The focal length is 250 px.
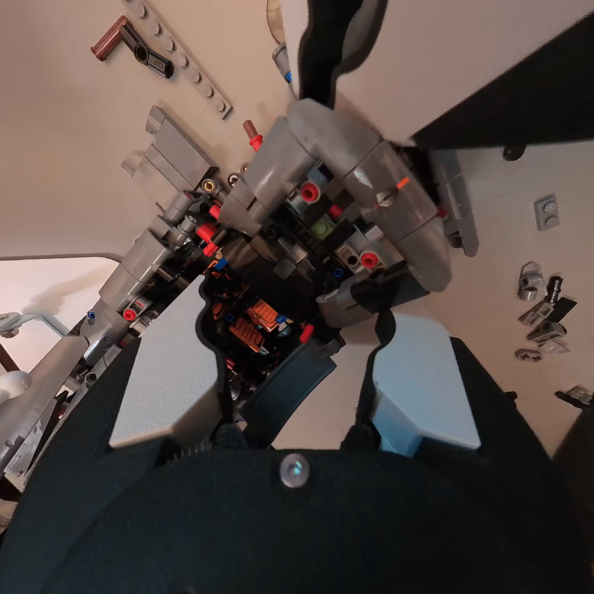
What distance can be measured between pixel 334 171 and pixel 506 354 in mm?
189

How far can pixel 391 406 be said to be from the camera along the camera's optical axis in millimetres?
65

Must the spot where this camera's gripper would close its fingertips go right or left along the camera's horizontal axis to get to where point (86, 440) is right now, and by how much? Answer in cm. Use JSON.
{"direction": "left", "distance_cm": 4.9}

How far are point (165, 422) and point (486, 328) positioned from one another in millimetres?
193

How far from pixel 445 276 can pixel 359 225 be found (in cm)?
5.5

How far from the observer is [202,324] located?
95 mm

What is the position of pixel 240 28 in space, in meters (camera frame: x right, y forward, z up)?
(-0.026, 0.116, 0.124)

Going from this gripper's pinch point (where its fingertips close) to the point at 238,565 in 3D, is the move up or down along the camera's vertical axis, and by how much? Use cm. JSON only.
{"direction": "down", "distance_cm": 5.7}

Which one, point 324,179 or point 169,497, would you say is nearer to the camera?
point 169,497

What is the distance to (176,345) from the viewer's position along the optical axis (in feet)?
0.273

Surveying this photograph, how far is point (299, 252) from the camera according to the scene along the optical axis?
0.395 feet

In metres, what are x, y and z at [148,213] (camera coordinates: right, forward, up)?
(-0.096, 0.162, 0.054)

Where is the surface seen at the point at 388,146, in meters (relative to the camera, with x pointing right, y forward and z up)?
(0.023, 0.064, 0.038)

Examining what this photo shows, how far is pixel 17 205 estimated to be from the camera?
17.0cm

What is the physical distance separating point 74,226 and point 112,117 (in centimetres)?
8.0

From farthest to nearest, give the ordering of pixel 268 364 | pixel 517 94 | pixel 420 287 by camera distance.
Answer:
pixel 268 364 > pixel 420 287 > pixel 517 94

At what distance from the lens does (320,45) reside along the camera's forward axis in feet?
0.221

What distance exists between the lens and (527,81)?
1.26 inches

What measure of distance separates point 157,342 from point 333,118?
8.6cm

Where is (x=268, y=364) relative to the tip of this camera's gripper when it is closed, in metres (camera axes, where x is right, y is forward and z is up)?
(-0.019, 0.007, -0.059)

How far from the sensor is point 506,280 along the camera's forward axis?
0.152 m

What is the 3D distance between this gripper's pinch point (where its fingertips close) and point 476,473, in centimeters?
11.9

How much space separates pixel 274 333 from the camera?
15.7 cm

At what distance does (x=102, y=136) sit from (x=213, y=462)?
0.183 m

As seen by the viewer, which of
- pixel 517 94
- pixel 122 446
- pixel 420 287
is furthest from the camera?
pixel 420 287

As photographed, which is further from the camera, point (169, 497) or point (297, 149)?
point (297, 149)

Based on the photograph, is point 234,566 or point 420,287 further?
point 420,287
